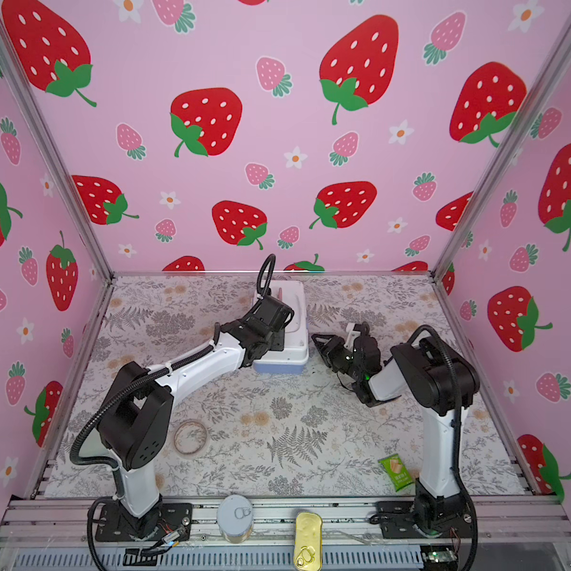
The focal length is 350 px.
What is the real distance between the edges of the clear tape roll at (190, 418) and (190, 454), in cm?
8.3
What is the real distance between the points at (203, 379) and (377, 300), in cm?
79.1
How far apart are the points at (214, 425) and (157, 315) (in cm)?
41.9
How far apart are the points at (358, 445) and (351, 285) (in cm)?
55.2
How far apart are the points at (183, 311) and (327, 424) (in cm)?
56.3
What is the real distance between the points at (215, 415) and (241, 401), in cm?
7.9
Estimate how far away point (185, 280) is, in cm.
123.0
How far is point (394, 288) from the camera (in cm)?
120.9
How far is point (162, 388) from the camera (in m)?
0.487
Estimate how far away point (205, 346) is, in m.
0.585
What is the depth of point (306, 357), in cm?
93.0
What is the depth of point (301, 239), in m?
1.176
